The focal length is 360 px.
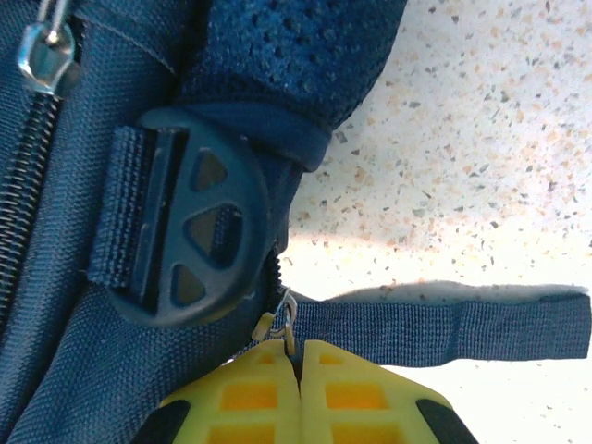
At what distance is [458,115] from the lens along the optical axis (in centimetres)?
12.7

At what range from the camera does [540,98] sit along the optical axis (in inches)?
4.84

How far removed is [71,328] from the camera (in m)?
0.078

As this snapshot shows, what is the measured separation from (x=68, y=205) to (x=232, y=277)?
4.2 centimetres

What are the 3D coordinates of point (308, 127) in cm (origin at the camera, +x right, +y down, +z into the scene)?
(0.2, -2.1, 7.9)

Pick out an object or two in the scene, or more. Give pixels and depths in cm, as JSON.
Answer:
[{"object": "speckled desk", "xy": [481, 139], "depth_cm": 12.7}, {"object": "black plastic buckle", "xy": [190, 230], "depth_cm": 7.0}, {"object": "navy strap", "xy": [444, 328], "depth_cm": 13.5}]

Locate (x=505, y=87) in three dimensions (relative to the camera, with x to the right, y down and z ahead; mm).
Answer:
(72, -48, 123)

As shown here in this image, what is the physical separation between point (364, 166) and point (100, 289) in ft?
0.310

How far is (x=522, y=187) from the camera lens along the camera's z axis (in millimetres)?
128

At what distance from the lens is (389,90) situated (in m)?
0.128

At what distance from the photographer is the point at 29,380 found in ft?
0.256

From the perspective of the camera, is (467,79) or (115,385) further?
(467,79)

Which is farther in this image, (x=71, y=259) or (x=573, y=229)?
(x=573, y=229)

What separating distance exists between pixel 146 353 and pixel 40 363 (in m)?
0.029

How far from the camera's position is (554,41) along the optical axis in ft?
0.393

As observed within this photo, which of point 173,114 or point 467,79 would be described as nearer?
point 173,114

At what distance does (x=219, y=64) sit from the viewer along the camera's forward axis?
0.252ft

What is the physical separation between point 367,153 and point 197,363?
0.093 m
